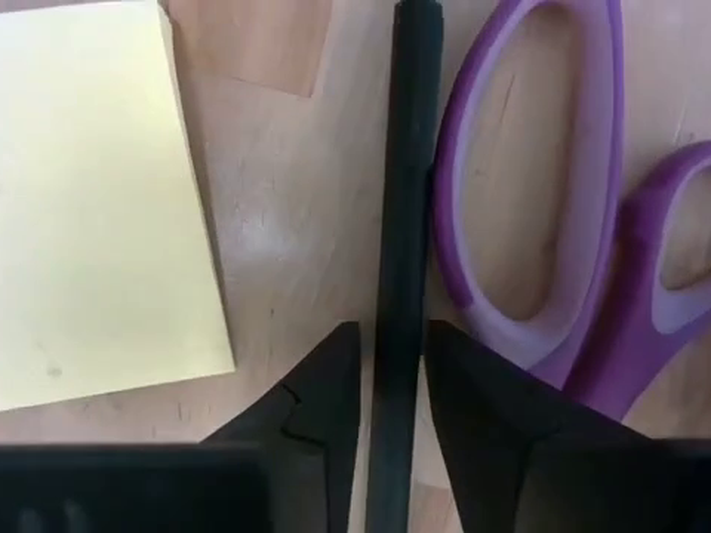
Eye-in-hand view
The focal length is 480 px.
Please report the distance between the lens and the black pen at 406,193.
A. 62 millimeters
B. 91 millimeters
B
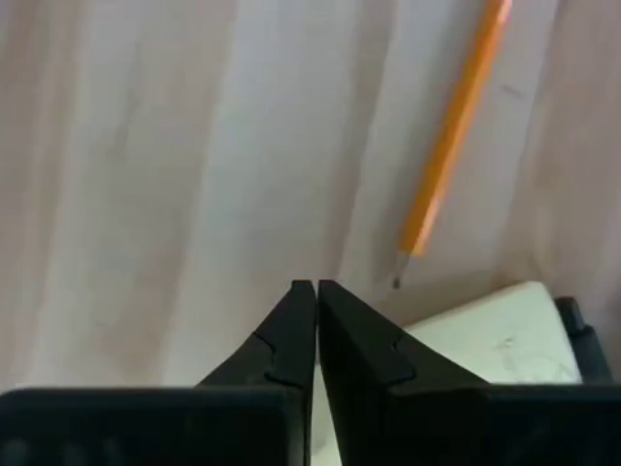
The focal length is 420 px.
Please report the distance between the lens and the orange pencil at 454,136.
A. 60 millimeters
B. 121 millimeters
B
